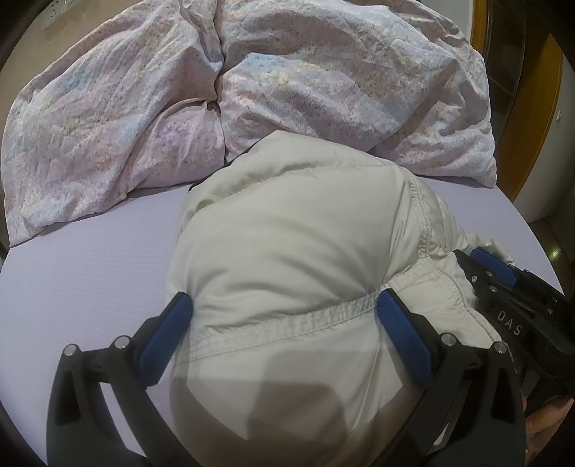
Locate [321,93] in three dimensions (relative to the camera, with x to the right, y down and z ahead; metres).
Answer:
(0.045, -0.182, 0.242)

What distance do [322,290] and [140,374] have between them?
0.271 ft

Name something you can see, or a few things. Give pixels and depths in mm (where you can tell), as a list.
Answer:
- crumpled pink floral duvet [252,83]: 230 mm
- lilac bed sheet [90,273]
- cream puffer jacket [288,252]: 95 mm

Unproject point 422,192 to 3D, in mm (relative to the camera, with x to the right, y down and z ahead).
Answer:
(91, -28, 126)

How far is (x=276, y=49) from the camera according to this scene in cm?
22.4

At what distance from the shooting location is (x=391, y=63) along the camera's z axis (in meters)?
0.209

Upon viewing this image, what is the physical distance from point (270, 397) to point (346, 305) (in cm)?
5.6

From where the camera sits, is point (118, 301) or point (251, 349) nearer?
point (251, 349)

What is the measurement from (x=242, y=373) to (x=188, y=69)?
0.331 m

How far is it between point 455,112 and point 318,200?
1.212 ft

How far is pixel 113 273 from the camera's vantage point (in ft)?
0.528

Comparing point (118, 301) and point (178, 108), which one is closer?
point (118, 301)

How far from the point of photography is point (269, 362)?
8.1 cm

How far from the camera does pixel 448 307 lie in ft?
0.304

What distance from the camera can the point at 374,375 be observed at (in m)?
0.084

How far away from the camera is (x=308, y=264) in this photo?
9.5 centimetres

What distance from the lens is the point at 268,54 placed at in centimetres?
22.9

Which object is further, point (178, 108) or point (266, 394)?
point (178, 108)
